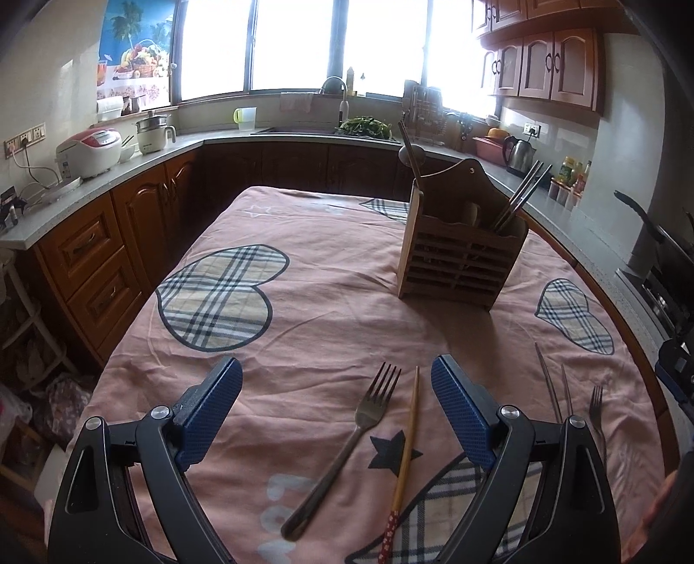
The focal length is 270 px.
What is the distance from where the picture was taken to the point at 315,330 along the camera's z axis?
0.281m

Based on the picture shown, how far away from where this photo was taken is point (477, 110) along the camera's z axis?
1.514 metres

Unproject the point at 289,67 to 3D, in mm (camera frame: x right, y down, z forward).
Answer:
(-337, -1634, 1499)

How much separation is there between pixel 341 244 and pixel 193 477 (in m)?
0.377

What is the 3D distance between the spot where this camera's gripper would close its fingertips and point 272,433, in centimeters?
11.1

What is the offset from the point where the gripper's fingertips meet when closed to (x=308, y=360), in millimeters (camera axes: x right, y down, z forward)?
(-25, 37, 119)

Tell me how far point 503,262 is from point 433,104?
1555 mm

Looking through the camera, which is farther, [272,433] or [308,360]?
[308,360]

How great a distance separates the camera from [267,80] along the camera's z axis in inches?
61.62

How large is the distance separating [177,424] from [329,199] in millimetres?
581

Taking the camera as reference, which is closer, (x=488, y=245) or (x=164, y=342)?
(x=164, y=342)

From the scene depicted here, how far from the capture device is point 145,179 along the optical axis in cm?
84.8

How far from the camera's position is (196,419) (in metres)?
0.070

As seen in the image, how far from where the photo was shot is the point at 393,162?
123.9cm

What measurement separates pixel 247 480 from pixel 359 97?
6.337ft

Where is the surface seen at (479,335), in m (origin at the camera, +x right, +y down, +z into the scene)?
(0.180, 0.062, 0.293)

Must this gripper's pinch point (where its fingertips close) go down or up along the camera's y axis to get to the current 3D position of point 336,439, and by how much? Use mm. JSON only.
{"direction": "down", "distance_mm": 89}

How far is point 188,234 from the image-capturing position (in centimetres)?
128.6

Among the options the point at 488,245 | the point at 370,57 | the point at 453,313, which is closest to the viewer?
the point at 488,245

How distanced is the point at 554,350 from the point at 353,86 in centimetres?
185.2

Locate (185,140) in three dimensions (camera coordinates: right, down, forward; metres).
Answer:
(-0.879, -0.854, 1.245)

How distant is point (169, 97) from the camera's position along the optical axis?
4.930 ft

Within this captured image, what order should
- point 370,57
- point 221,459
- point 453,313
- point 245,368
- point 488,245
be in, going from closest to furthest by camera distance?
point 221,459 → point 245,368 → point 488,245 → point 453,313 → point 370,57

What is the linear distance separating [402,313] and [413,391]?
4.31 inches

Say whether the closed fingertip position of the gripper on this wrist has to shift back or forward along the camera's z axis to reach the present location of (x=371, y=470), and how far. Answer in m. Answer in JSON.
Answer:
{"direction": "forward", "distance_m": 0.040}

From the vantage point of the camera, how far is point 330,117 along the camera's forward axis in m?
1.551

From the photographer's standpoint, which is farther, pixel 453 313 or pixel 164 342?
pixel 453 313
